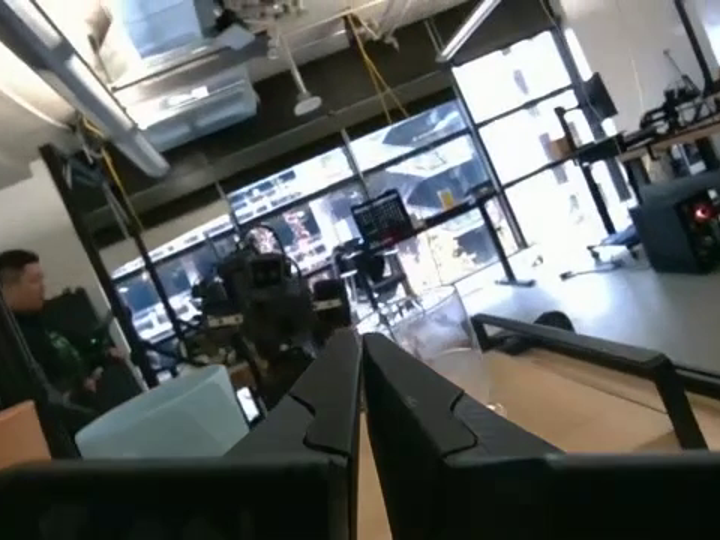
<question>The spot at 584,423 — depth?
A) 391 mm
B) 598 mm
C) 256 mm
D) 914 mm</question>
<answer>C)</answer>
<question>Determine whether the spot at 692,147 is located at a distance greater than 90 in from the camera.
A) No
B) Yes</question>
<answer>B)</answer>
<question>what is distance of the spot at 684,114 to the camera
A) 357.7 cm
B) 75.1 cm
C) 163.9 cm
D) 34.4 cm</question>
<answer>A)</answer>
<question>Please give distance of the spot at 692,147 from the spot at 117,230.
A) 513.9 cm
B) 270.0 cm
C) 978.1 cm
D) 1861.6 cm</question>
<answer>A)</answer>
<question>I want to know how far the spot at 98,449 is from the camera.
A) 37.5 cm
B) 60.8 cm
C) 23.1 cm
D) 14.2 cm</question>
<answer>C)</answer>
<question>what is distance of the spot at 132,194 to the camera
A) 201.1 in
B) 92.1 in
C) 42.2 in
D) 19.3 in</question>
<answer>A)</answer>
